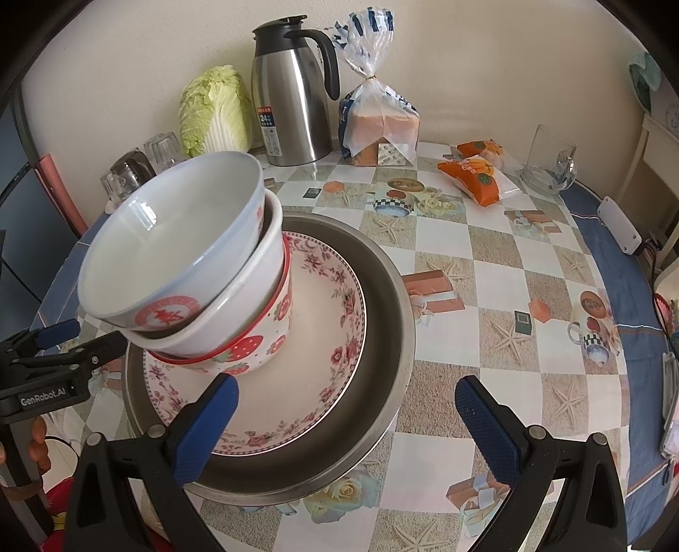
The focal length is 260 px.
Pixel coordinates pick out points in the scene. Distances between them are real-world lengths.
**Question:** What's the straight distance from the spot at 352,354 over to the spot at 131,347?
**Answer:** 18.5 centimeters.

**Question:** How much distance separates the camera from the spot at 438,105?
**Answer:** 37.5 centimeters.

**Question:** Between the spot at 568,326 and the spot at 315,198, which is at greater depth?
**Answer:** The spot at 315,198.

